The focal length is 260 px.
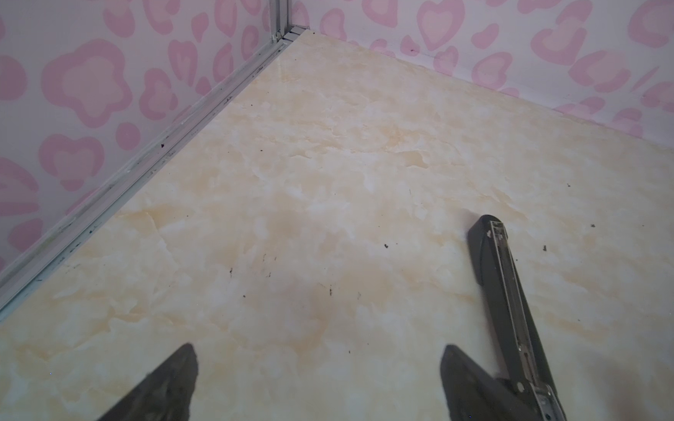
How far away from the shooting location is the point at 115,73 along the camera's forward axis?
279 millimetres

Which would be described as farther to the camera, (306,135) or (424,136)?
(424,136)

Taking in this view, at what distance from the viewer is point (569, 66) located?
437 millimetres

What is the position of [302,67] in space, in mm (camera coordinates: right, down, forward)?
(-59, -222, 425)

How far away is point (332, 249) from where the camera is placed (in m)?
0.261

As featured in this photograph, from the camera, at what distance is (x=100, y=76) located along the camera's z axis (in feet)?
0.875

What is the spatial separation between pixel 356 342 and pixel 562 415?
0.148m

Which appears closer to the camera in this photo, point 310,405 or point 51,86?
point 310,405

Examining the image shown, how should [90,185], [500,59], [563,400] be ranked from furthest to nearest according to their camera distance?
[500,59] → [90,185] → [563,400]

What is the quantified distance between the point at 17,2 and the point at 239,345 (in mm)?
325

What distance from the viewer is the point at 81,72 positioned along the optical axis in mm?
249

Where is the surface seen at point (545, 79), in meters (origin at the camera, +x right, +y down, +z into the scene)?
(0.343, -0.203, 0.459)

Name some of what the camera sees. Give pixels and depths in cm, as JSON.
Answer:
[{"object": "long black stapler", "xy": [503, 294], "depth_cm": 23.7}]

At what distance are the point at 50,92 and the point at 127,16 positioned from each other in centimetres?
11.4

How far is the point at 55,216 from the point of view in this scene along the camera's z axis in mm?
268

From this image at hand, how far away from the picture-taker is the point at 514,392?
0.691 feet

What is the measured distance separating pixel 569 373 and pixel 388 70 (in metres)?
0.432

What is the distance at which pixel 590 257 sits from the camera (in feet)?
1.000
